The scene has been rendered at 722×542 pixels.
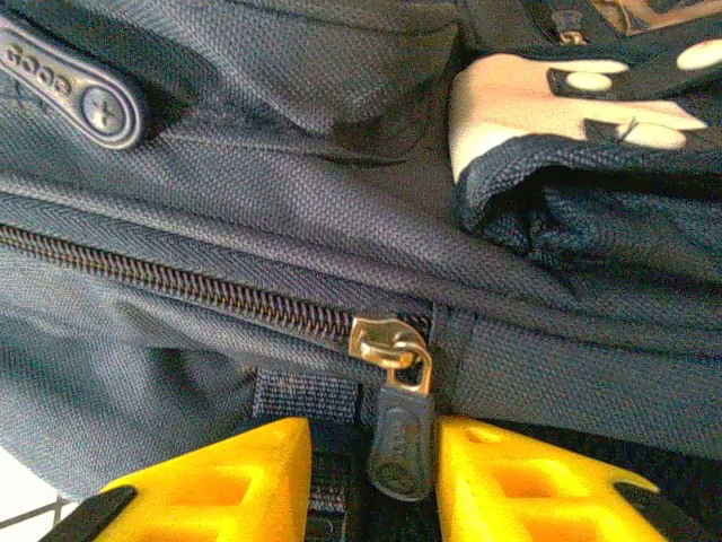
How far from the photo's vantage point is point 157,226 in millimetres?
80

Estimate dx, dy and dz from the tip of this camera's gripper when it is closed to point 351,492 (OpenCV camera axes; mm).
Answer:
(-4, 5, -11)

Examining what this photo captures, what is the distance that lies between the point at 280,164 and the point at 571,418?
68mm

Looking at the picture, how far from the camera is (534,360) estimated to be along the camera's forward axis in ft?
0.252

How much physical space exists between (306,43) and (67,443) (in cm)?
10.0

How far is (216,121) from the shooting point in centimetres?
7.7

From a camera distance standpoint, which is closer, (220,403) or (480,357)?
(480,357)

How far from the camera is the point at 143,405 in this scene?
0.098 meters

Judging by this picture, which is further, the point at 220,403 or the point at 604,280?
the point at 220,403

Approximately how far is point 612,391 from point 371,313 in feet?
0.144

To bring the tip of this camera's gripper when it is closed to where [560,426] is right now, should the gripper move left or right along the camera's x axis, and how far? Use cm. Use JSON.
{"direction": "right", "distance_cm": 3.4}

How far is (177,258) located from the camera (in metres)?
0.081

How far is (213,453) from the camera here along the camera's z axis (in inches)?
2.93

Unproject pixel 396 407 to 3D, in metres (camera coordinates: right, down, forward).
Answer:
(0.006, 0.023, 0.079)

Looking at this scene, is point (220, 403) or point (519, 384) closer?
point (519, 384)

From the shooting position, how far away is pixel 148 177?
0.261ft

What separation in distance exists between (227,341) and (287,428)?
0.065ft

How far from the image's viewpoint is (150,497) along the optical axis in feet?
0.203

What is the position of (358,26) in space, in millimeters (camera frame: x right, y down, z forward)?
(0, -39, 70)

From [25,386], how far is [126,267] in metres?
0.049

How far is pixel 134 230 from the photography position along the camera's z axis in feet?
0.268

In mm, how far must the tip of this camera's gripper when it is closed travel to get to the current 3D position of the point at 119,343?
59

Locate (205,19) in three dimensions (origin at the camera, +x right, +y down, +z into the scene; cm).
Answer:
(-2.4, -3.9, 6.8)
